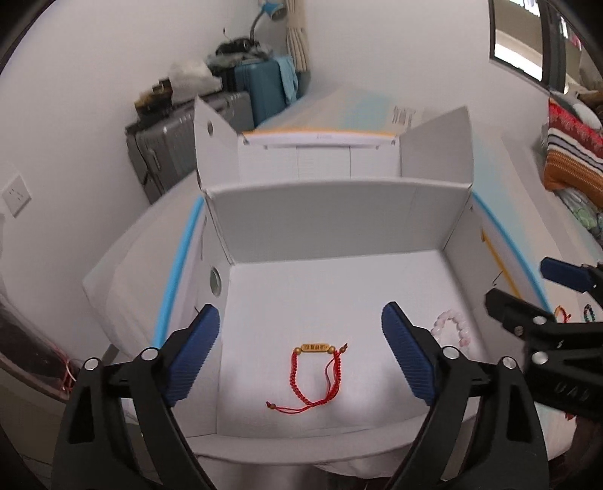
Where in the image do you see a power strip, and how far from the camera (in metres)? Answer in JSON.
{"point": null, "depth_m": null}

What is the distance between the camera and point (466, 302) in metres? Answer in JSON.
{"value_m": 0.255}

Work out how far the gold bar is from the camera's viewpoint. Report lengths in metres. Answer in JSON.
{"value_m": 0.234}

Is point (398, 398) in excess of 0.4m from the lens? Answer in JSON.
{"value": false}

Do you see an open white box anywhere? Answer in JSON.
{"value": true}

